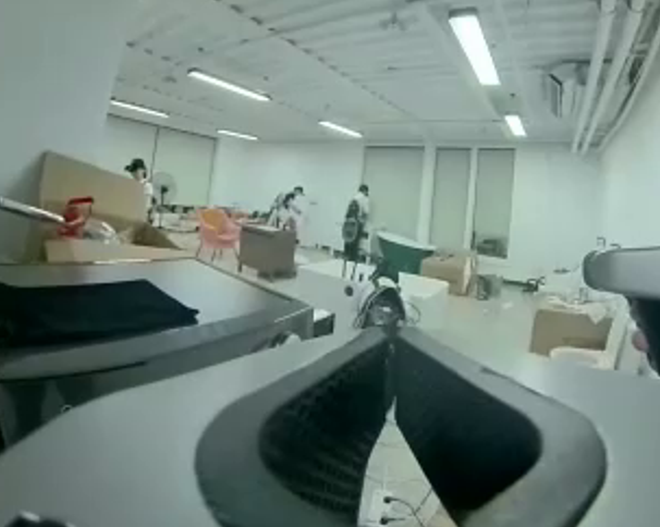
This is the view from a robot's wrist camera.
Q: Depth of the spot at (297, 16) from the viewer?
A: Roughly 2.36 meters.
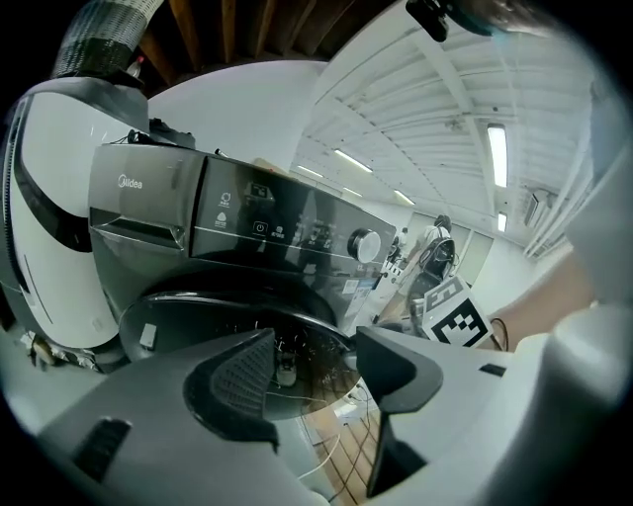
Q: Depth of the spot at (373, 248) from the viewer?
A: Roughly 0.28 meters.
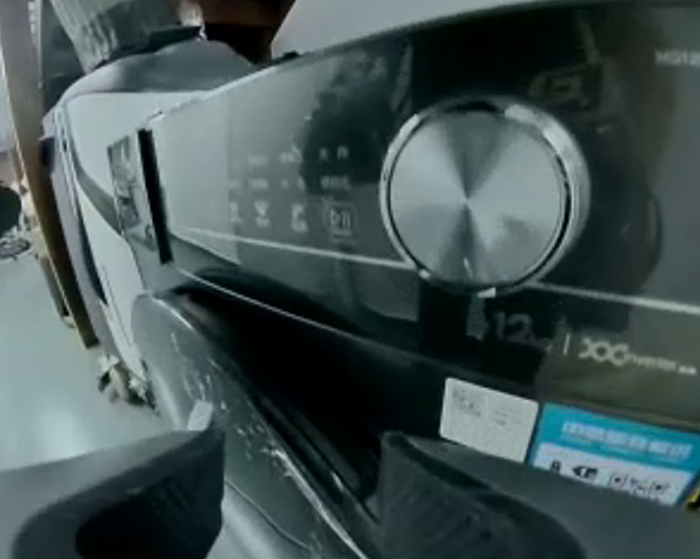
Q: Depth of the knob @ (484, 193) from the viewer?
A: Roughly 0.10 meters.
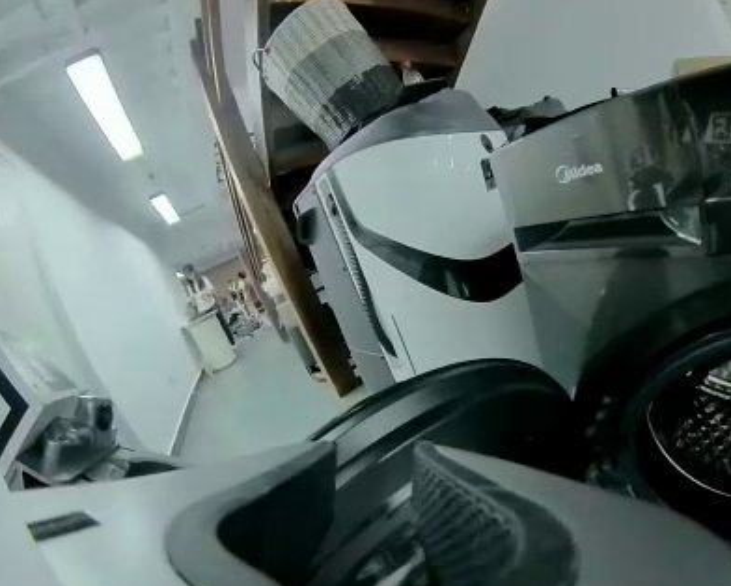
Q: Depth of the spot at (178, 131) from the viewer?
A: Roughly 2.32 meters.
